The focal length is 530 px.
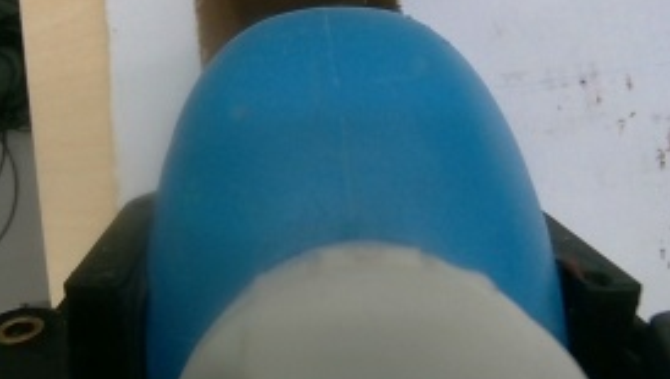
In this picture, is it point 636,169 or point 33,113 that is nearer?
point 636,169

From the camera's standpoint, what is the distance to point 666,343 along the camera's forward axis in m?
0.073

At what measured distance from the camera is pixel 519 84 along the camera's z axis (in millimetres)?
417

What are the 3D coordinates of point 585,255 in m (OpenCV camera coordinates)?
(0.040, 0.011, 0.089)

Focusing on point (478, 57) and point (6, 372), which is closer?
point (6, 372)

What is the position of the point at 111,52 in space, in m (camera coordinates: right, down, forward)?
(-0.192, -0.117, 0.436)

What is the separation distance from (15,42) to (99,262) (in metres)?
1.240

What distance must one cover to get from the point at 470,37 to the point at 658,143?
0.509 feet

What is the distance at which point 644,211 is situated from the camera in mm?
414

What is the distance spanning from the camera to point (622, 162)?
41.4 centimetres

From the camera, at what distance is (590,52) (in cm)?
41.5

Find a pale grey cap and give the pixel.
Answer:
[377, 375]

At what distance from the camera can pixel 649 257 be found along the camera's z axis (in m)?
0.414

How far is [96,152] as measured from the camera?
1.474 ft

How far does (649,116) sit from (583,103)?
0.152ft

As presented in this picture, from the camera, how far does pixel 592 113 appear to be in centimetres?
41.5

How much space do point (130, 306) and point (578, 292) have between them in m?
0.065

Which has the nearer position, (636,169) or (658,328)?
(658,328)
